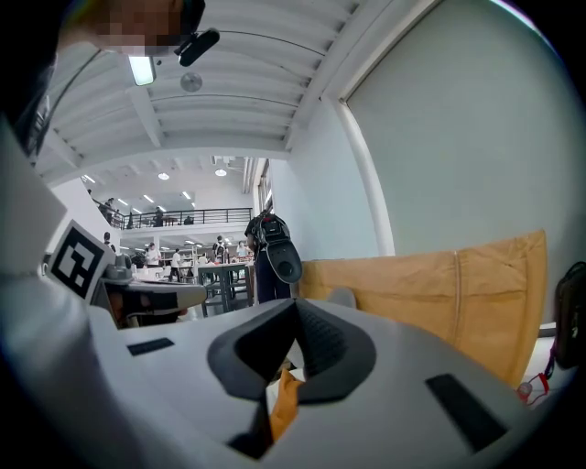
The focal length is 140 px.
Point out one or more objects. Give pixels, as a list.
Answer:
- orange pillow (285,406)

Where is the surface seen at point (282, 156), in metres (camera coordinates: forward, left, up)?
(2.045, 0.183, 1.199)

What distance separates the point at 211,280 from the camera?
86.91 inches

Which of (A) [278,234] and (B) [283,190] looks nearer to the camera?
(A) [278,234]

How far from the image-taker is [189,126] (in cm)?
133.2

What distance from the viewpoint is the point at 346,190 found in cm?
103.0

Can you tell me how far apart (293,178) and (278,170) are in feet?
2.748

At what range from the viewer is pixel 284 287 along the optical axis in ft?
4.641

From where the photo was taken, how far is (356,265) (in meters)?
0.921

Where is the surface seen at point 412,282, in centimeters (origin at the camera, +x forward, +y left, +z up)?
(55.6, -60.3, -26.1)

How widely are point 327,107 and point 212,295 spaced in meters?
3.313

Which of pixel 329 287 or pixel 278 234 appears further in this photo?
pixel 278 234

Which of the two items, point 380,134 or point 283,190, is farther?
point 283,190

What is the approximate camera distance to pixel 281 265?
1.350 metres

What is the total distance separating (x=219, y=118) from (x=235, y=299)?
265.2 cm

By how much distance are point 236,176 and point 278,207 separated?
4305 millimetres

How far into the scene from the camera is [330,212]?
124.6cm

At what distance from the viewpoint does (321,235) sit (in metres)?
1.391
